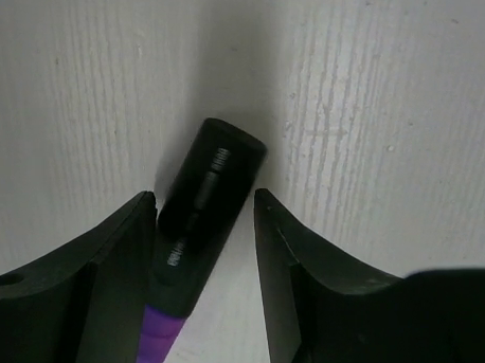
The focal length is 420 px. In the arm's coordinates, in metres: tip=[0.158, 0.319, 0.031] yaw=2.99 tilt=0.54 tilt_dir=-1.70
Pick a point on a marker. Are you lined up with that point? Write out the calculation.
Marker: at (204, 205)
Where the gripper would land: (204, 198)
Offset right in the image ≈ 0.001 m
Offset up in the image ≈ 0.003 m
Image right, in the arm's axes = (cos(yaw), sin(yaw)) = (cos(2.99), sin(2.99)) = (-0.989, 0.151)
Image up, in the arm's axes = (-sin(yaw), cos(yaw)) = (-0.151, -0.989)
Move = offset right · image right + offset up · image up = 0.001 · (-0.989, 0.151) + 0.003 · (-0.151, -0.989) = (-0.001, -0.003) m
Goal = tip + move = (0.158, 0.319) + (-0.001, -0.003) = (0.157, 0.316) m
Length of the move = √((-0.001)² + (-0.003)²) = 0.003 m
Lined up (within 0.02 m)? 0.003 < 0.02, so yes
